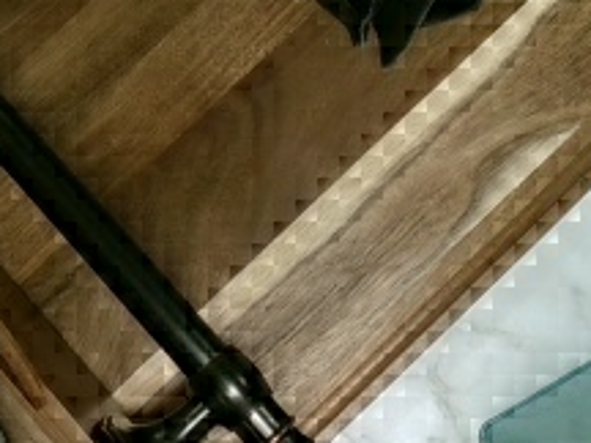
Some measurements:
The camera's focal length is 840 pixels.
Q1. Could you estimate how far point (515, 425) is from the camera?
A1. Roughly 41.4 cm from the viewpoint.

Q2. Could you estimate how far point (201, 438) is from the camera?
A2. Roughly 35.6 cm from the viewpoint.

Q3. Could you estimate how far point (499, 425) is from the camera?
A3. Roughly 43.2 cm from the viewpoint.

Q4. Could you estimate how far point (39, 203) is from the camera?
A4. Roughly 36.1 cm from the viewpoint.

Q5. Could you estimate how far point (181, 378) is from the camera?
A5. Roughly 42.1 cm from the viewpoint.

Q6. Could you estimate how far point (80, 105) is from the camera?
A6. Roughly 43.5 cm from the viewpoint.

